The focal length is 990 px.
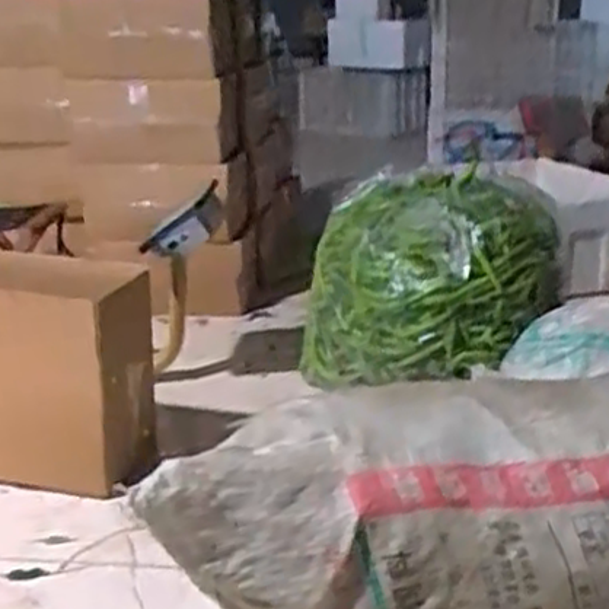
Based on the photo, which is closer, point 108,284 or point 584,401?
point 584,401

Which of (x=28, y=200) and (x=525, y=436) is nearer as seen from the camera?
(x=525, y=436)

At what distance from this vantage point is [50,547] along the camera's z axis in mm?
1458

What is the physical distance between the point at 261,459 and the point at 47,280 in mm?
741

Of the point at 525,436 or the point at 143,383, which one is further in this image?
the point at 143,383

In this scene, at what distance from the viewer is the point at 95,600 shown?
1.307 meters

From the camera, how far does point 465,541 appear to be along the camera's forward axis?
1.038 meters

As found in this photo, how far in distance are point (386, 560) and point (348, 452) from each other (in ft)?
0.405

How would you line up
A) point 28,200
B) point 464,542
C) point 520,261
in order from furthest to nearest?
point 28,200 > point 520,261 > point 464,542

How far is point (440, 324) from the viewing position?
1.773 metres

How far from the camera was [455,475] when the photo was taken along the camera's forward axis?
106.2 centimetres

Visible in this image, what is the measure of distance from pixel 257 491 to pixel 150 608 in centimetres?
32.8

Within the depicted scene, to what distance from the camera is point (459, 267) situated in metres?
1.758

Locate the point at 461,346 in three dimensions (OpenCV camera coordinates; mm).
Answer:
(282, 75, 1767)

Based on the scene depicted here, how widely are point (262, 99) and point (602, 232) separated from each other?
3.060 feet

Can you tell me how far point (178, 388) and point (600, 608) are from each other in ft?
3.914

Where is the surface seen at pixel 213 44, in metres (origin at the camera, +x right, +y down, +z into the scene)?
(-0.245, -0.702, 2.698)

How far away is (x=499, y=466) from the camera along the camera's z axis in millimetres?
1069

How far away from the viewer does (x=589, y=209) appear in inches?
98.12

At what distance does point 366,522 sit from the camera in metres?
1.037

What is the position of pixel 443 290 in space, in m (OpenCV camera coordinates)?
(0.251, -0.025, 1.771)

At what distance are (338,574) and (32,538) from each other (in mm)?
663

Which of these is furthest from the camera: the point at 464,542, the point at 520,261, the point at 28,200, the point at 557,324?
the point at 28,200
